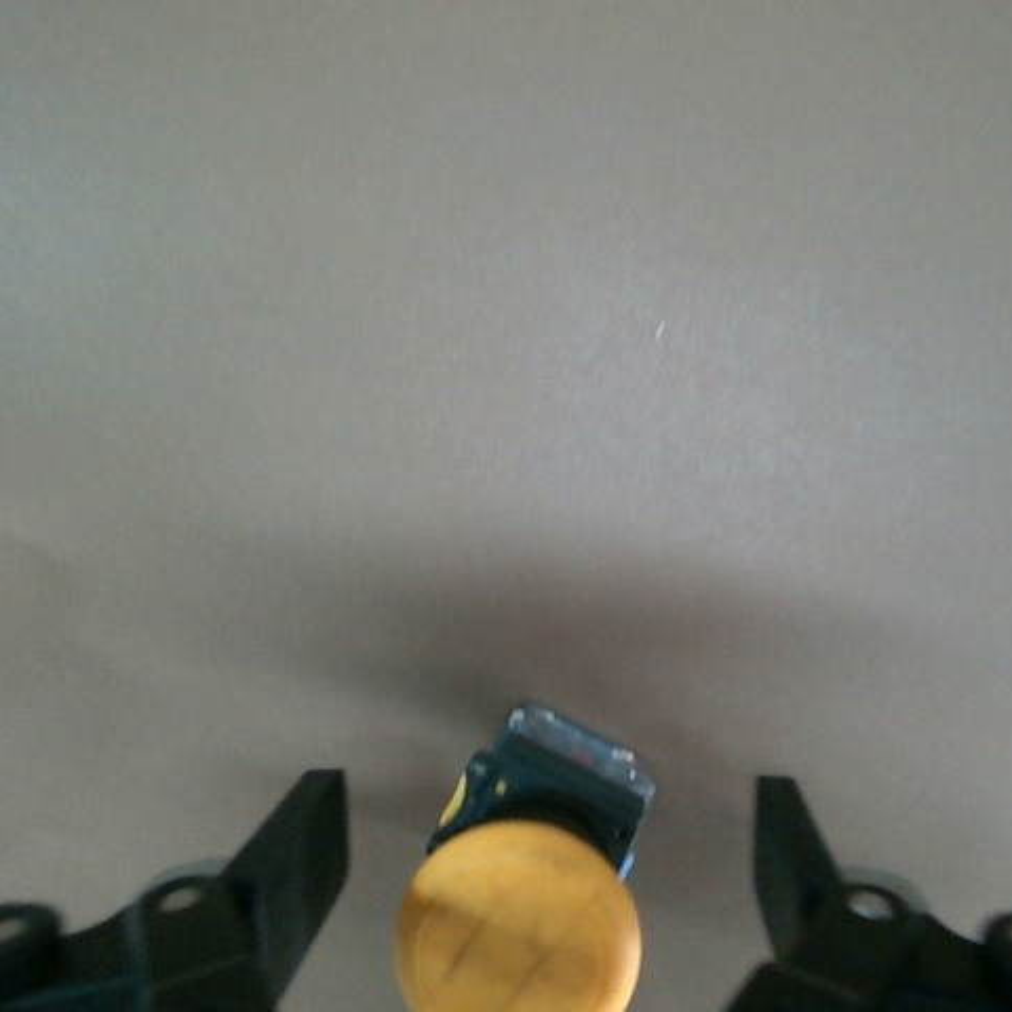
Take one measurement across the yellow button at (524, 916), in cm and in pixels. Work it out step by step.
Actual size ≈ 3.7 cm
Edge pixels: (399, 916), (635, 916)
Size in the image = 635 - 399 = 236 px
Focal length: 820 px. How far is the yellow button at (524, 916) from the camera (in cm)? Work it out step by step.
Depth = focal length × actual size / size in the image = 820 × 3.7 / 236 = 12.9 cm
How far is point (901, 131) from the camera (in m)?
0.200
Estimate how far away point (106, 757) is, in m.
0.205
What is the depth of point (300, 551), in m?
0.203
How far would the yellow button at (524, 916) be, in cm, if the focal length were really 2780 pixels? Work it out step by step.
Depth = focal length × actual size / size in the image = 2780 × 3.7 / 236 = 43.6 cm
